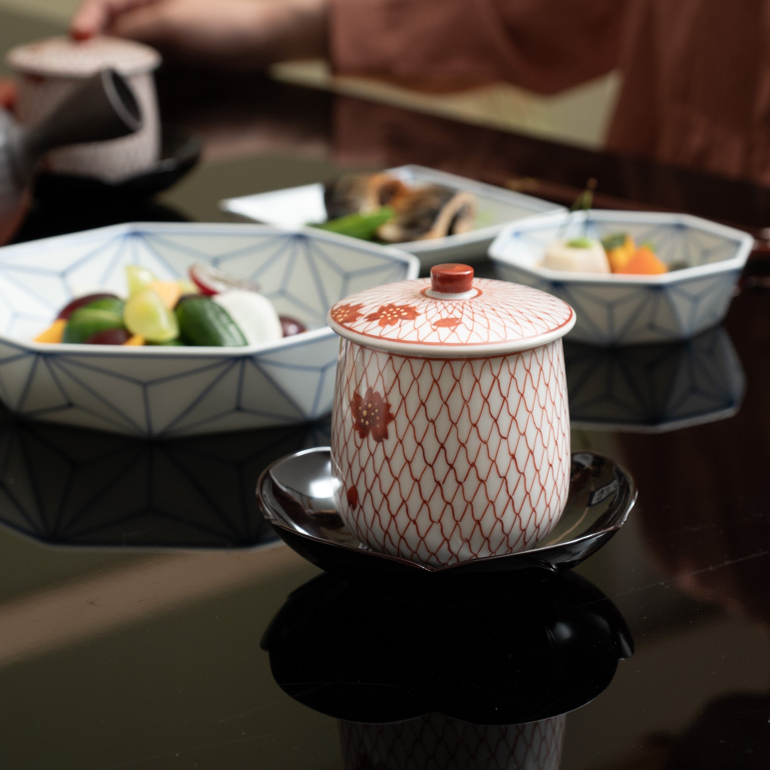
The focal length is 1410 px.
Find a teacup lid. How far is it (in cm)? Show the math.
Position in the image: (451, 315)
Edges: (328, 315), (573, 315)
Apparent size = 573 − 328 = 245 px
Physical size ≈ 7.5 cm
Depth = focal length × physical size ÷ apparent size = 1410 × 7.5 ÷ 245 = 43.2 cm
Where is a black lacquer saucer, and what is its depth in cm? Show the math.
Position in the image: (352, 560)
Edges: (265, 517), (620, 523)
Apparent size = √((620 − 265)² + (523 − 517)²) = 355 px
Physical size ≈ 11.8 cm
Depth = focal length × physical size ÷ apparent size = 1410 × 11.8 ÷ 355 = 46.9 cm
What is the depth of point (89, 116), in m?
0.677
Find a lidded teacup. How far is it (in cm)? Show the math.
Position in the image: (450, 416)
Edges: (448, 562), (452, 264)
Apparent size = √((452 − 448)² + (562 − 264)²) = 298 px
Physical size ≈ 9.1 cm
Depth = focal length × physical size ÷ apparent size = 1410 × 9.1 ÷ 298 = 43.1 cm
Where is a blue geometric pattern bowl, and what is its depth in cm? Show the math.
Position in the image: (630, 292)
Edges: (491, 258), (734, 283)
Apparent size = √((734 − 491)² + (283 − 258)²) = 244 px
Physical size ≈ 11.9 cm
Depth = focal length × physical size ÷ apparent size = 1410 × 11.9 ÷ 244 = 68.8 cm
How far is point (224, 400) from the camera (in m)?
0.568
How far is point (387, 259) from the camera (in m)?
0.661
